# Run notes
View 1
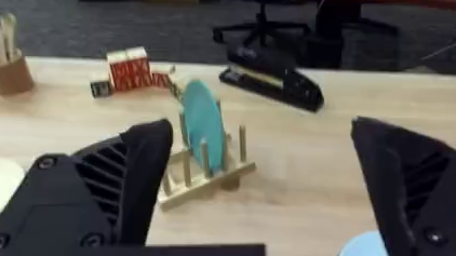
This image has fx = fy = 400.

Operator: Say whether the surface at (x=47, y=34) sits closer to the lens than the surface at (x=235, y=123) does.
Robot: No.
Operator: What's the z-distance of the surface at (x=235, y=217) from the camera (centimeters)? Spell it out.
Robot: Forty-six centimetres.
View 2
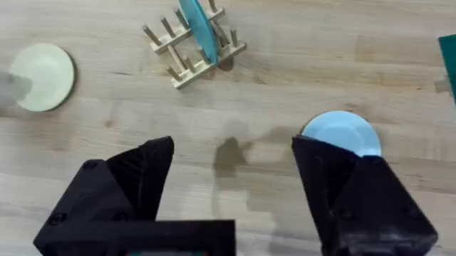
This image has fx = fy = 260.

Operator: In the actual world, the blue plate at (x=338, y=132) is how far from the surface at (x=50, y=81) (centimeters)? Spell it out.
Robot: Forty-seven centimetres.
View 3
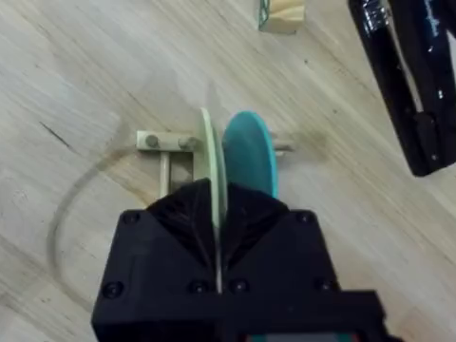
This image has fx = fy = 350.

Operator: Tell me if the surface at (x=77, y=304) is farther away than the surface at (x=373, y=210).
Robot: No.
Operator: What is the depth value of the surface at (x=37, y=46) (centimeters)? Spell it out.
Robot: Twenty-seven centimetres.
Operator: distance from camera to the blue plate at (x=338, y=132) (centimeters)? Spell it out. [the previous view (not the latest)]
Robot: Thirty-eight centimetres.
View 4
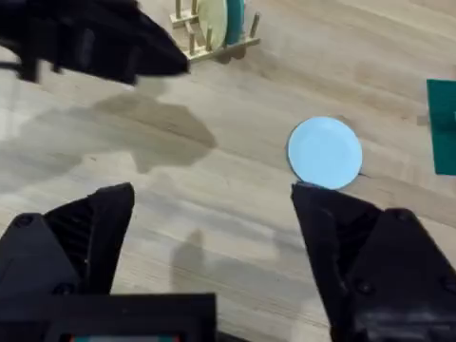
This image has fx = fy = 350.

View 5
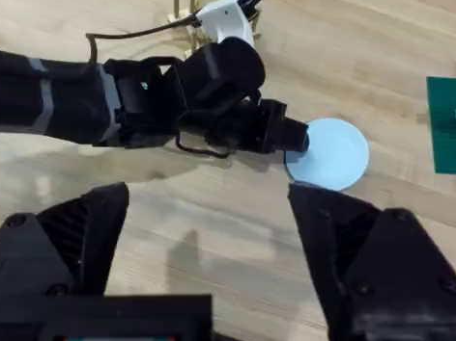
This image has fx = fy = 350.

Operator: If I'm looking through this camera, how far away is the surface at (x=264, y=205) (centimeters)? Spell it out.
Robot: Fifty-two centimetres.
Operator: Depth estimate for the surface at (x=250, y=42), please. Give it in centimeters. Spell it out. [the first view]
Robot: Two hundred fifty-nine centimetres.
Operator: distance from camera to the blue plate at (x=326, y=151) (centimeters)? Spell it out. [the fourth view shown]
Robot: Fifty-four centimetres.
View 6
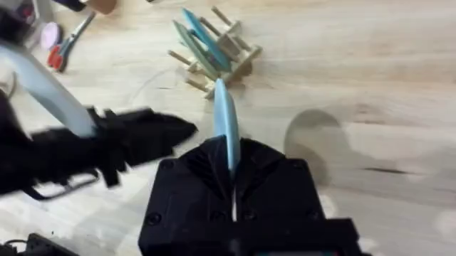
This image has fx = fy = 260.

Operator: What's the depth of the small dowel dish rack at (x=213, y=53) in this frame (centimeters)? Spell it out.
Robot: Thirty-seven centimetres.
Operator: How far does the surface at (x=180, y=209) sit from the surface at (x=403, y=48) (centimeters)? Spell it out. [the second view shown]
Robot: Forty-two centimetres.
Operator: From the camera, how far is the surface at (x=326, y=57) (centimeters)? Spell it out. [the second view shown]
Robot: Forty centimetres.
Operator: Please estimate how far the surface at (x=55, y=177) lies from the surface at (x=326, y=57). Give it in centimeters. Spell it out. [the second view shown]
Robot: Forty-seven centimetres.
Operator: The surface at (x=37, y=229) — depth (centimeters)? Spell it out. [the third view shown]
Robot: Twenty-eight centimetres.
